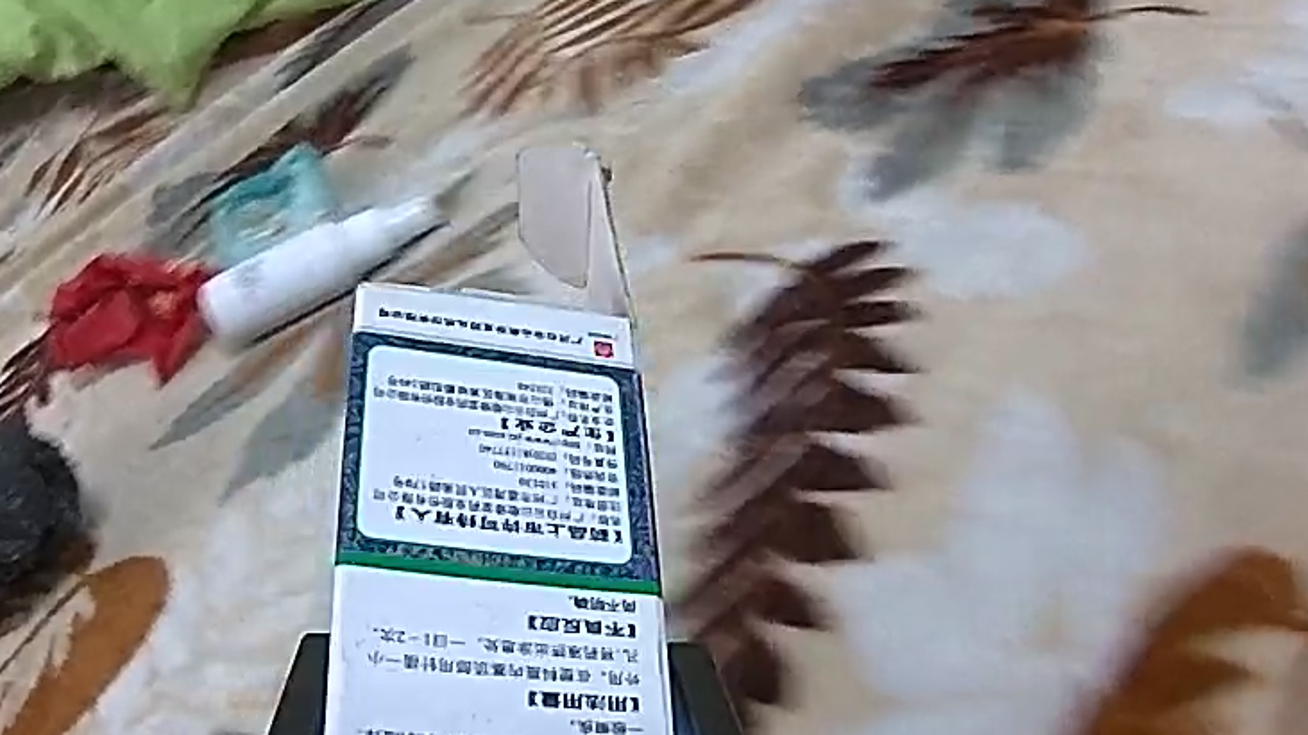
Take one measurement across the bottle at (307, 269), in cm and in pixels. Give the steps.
True size ≈ 10.2 cm
Endpoints: (207, 321), (436, 203)
Size in the image = √((436 - 207)² + (321 - 203)²) = 258 px
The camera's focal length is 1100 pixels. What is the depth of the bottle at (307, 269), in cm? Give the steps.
Depth = focal length · true size / size in the image = 1100 · 10.2 / 258 = 43.5 cm
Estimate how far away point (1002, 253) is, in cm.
28.5
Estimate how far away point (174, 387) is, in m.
0.44
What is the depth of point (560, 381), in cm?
12.3
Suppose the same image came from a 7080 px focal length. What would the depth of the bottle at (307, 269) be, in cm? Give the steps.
Depth = focal length · true size / size in the image = 7080 · 10.2 / 258 = 279.9 cm
